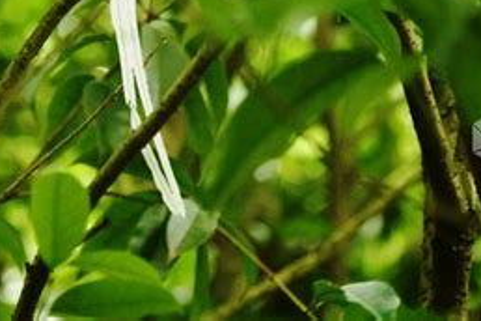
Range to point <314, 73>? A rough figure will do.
1.6 m
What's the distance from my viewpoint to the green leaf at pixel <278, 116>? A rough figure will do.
1.5 m
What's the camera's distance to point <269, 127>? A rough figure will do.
1.5 m
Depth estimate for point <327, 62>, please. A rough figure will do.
1.6 m
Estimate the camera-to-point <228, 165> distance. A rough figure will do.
1.5 m
